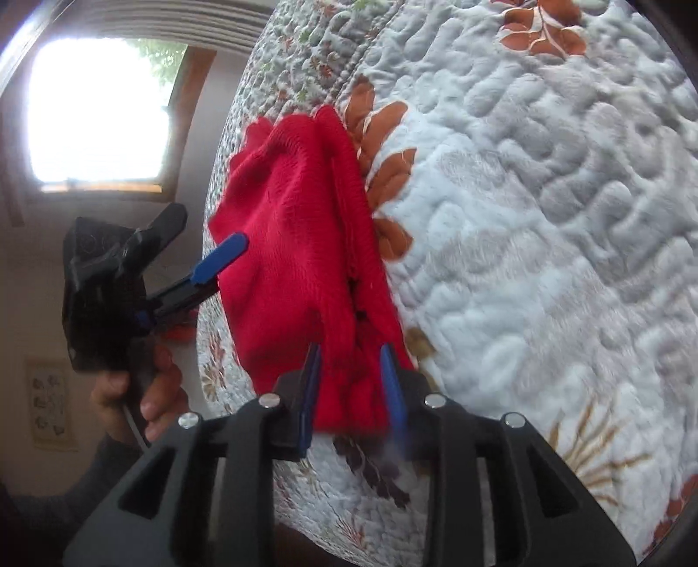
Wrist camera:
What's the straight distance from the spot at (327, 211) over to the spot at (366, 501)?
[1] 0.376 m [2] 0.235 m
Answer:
2
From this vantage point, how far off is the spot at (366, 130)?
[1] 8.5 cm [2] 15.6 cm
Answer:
2
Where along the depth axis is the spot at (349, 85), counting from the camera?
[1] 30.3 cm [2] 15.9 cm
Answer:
2
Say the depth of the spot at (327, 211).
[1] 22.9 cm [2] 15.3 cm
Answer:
2
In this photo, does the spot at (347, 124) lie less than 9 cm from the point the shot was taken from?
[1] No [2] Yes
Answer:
1
